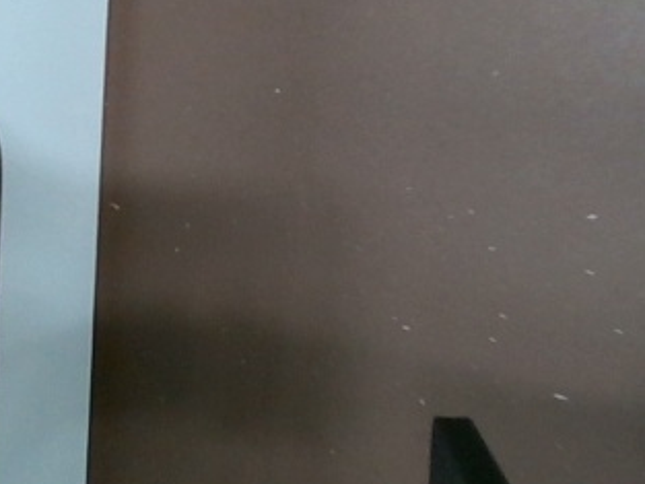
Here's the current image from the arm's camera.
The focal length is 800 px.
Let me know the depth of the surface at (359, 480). Roughly 338 millimeters.
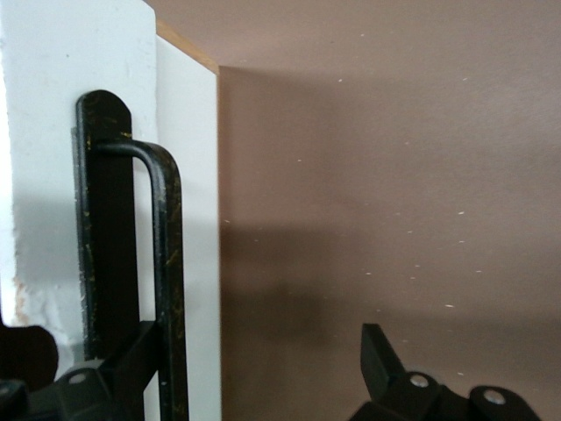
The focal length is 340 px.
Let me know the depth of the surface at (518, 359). Roughly 244 millimeters.
